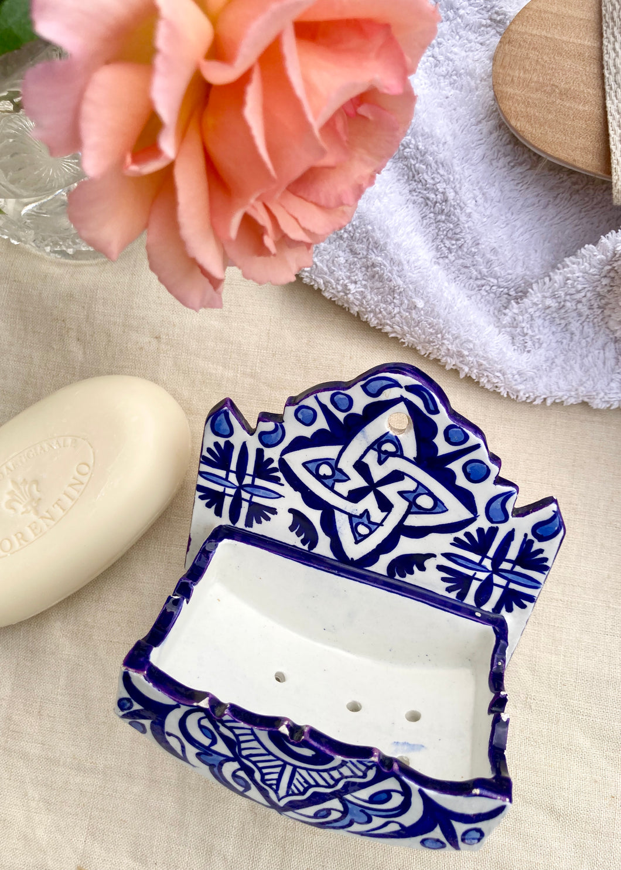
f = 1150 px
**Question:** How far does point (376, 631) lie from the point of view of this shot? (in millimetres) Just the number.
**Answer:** 432

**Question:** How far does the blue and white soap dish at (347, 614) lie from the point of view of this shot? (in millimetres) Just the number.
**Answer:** 432

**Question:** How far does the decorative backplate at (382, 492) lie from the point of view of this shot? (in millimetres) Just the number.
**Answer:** 414

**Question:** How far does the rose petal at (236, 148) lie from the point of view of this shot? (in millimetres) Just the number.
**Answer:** 299

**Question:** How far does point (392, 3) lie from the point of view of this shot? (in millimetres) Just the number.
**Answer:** 301

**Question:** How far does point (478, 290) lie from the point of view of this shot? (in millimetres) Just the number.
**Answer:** 512

